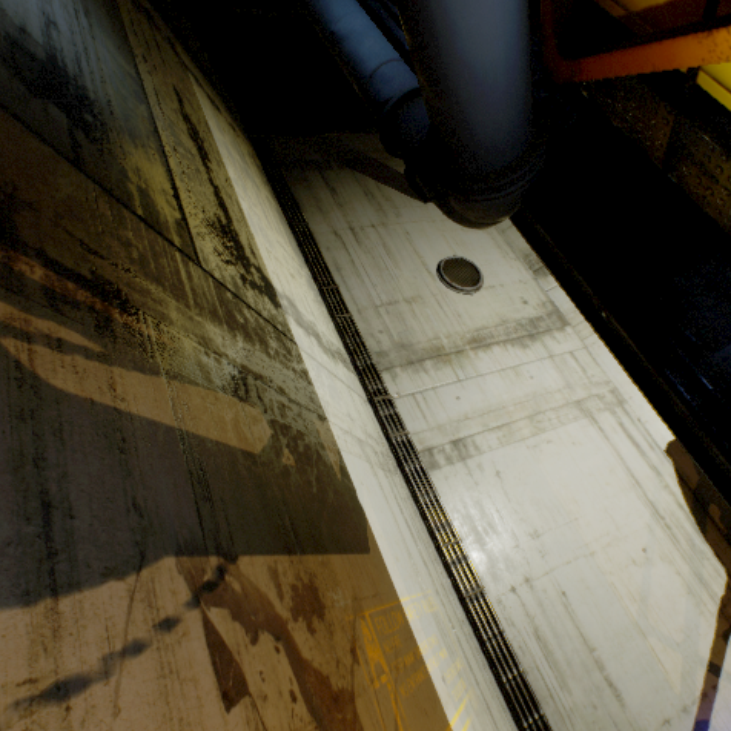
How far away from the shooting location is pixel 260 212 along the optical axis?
6.45 m

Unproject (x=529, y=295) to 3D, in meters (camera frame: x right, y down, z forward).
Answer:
(2.86, -1.23, 8.52)

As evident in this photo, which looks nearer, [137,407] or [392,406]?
[137,407]

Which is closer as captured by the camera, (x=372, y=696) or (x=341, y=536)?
(x=372, y=696)

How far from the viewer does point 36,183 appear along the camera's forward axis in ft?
7.01

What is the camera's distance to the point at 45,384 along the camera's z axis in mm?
1605

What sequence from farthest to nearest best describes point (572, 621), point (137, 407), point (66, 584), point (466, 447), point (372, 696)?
point (466, 447) → point (572, 621) → point (372, 696) → point (137, 407) → point (66, 584)

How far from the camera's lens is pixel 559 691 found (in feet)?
16.8

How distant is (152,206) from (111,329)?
4.76ft

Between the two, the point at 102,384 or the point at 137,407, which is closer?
the point at 102,384

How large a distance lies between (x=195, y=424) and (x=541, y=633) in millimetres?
4927

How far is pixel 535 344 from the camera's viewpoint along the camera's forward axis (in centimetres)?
788

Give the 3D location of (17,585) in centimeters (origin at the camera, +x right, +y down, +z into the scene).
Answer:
(-83, 53, 120)

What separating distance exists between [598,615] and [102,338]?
238 inches

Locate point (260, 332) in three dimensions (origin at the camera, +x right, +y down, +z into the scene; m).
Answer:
(-0.83, -0.27, 3.89)

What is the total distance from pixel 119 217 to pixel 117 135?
0.98 metres

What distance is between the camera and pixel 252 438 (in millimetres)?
2787

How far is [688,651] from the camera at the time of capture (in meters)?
5.66

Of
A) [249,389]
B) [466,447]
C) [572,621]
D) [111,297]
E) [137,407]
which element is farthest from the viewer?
[466,447]

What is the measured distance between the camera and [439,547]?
5.60 metres

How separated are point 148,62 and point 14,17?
2621 millimetres

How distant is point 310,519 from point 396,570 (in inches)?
53.6

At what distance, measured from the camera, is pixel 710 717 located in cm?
531
